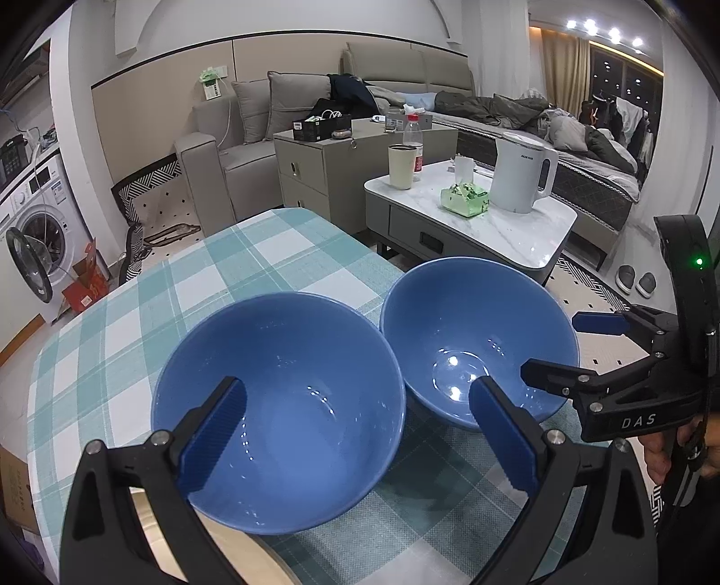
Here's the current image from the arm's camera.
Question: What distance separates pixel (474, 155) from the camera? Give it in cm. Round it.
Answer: 138

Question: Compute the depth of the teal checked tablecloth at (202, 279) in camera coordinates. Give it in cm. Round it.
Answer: 38

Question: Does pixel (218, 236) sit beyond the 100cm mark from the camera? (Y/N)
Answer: N

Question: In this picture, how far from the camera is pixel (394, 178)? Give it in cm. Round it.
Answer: 77

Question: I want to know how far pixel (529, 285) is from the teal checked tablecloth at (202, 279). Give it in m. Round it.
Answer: 0.43

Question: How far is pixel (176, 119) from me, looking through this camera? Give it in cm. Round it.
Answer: 126

